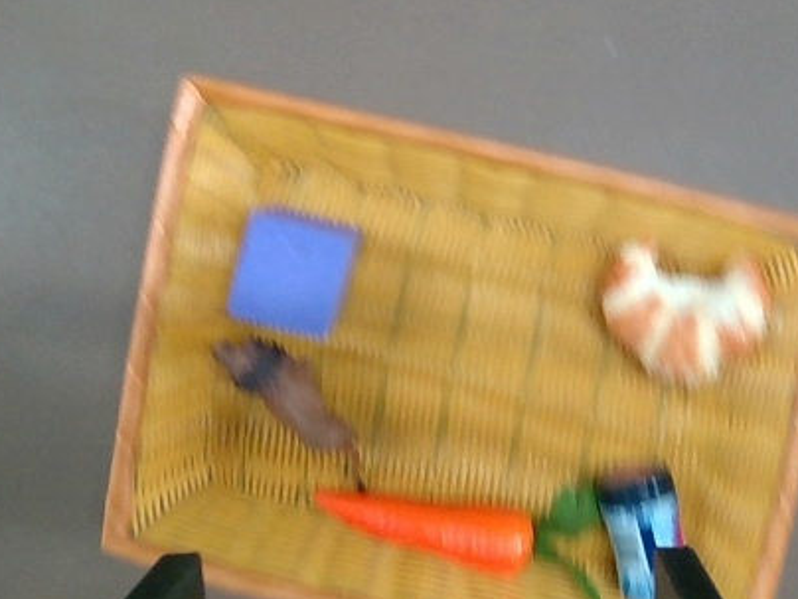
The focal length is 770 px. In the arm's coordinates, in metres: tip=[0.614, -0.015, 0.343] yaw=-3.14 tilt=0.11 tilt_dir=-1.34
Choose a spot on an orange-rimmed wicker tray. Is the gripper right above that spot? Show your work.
Orange-rimmed wicker tray: at (475, 368)
Spot straight below the gripper: (474, 367)
Error right in the picture: about 0.000 m
Error up in the picture: about -0.001 m
Picture right, in the arm's axes = (cos(yaw), sin(yaw)) = (cos(-3.14), sin(-3.14)) = (-1.000, -0.002)
Picture up, in the arm's axes = (-sin(yaw), cos(yaw)) = (0.002, -1.000)
Move = error right * picture right + error up * picture up = 0.000 * (-1.000, -0.002) + (-0.001) * (0.002, -1.000) = (0.000, 0.001) m
Target = tip + move = (0.614, -0.015) + (0.000, 0.001) = (0.614, -0.014) m
Length of the move = sqrt(0.000^2 + 0.001^2) = 0.001 m
Lined up (within 0.02 m)? 0.001 < 0.02, so yes
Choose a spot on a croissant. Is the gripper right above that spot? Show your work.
Croissant: at (686, 327)
Spot straight below the gripper: (474, 367)
Error right in the picture: about 0.127 m
Error up in the picture: about 0.029 m
Picture right, in the arm's axes = (cos(yaw), sin(yaw)) = (cos(-3.14), sin(-3.14)) = (-1.000, -0.002)
Picture up, in the arm's axes = (-sin(yaw), cos(yaw)) = (0.002, -1.000)
Move = error right * picture right + error up * picture up = 0.127 * (-1.000, -0.002) + 0.029 * (0.002, -1.000) = (-0.127, -0.029) m
Target = tip + move = (0.614, -0.015) + (-0.127, -0.029) = (0.487, -0.044) m
Length of the move = sqrt((-0.127)^2 + (-0.029)^2) = 0.130 m
Lined up (within 0.02 m)? 0.130 >= 0.02, so no
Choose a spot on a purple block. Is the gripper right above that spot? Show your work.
Purple block: at (291, 279)
Spot straight below the gripper: (474, 367)
Error right in the picture: about -0.102 m
Error up in the picture: about 0.059 m
Picture right, in the arm's axes = (cos(yaw), sin(yaw)) = (cos(-3.14), sin(-3.14)) = (-1.000, -0.002)
Picture up, in the arm's axes = (-sin(yaw), cos(yaw)) = (0.002, -1.000)
Move = error right * picture right + error up * picture up = -0.102 * (-1.000, -0.002) + 0.059 * (0.002, -1.000) = (0.102, -0.059) m
Target = tip + move = (0.614, -0.015) + (0.102, -0.059) = (0.716, -0.074) m
Length of the move = sqrt(0.102^2 + (-0.059)^2) = 0.118 m
Lined up (within 0.02 m)? 0.118 >= 0.02, so no
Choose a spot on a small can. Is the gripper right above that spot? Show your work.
Small can: at (638, 501)
Spot straight below the gripper: (474, 367)
Error right in the picture: about 0.100 m
Error up in the picture: about -0.077 m
Picture right, in the arm's axes = (cos(yaw), sin(yaw)) = (cos(-3.14), sin(-3.14)) = (-1.000, -0.002)
Picture up, in the arm's axes = (-sin(yaw), cos(yaw)) = (0.002, -1.000)
Move = error right * picture right + error up * picture up = 0.100 * (-1.000, -0.002) + (-0.077) * (0.002, -1.000) = (-0.100, 0.077) m
Target = tip + move = (0.614, -0.015) + (-0.100, 0.077) = (0.514, 0.062) m
Length of the move = sqrt((-0.100)^2 + 0.077^2) = 0.126 m
Lined up (within 0.02 m)? 0.126 >= 0.02, so no
